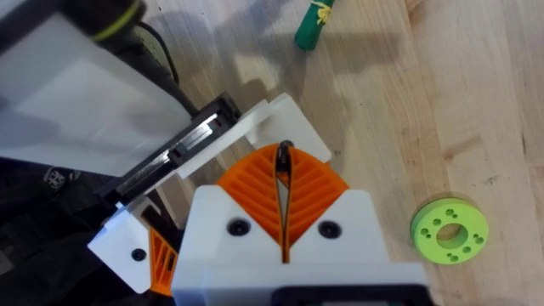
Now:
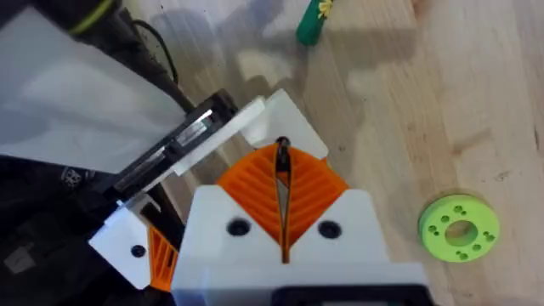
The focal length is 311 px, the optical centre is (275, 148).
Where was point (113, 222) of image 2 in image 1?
[113, 225]
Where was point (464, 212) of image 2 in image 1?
[455, 215]
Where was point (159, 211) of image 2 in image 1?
[159, 214]
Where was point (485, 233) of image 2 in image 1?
[475, 235]
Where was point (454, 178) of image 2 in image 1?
[446, 181]
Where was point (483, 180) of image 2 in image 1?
[473, 184]
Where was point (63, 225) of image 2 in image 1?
[45, 228]
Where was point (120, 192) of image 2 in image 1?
[121, 195]
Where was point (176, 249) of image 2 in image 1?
[176, 251]
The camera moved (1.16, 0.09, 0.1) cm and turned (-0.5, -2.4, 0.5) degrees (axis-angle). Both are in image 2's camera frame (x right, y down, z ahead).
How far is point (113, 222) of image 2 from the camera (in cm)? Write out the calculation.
In image 1: (113, 225)
Lens distortion: small
Corrected for the turn = (113, 225) rotated by (0.5, 2.4, -0.5) degrees = (130, 222)
Disparity in x = 130 − 113 = 17 px
Pixels from centre = 130 − 275 = -145 px
Depth = (focal length × move right − pixels from centre × move ahead) / disparity = (311 × 1.16 − (-145) × 0.1) / 17 = (360.76 − (-14.5)) / 17 = 375.26 / 17 = 22.1 cm
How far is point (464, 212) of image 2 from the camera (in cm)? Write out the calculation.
In image 1: (455, 215)
Lens distortion: small
Corrected for the turn = (455, 215) rotated by (0.5, 2.4, -0.5) degrees = (473, 212)
Disparity in x = 473 − 464 = 9 px, too small to triangulate
Depth ≈ 37.7 cm
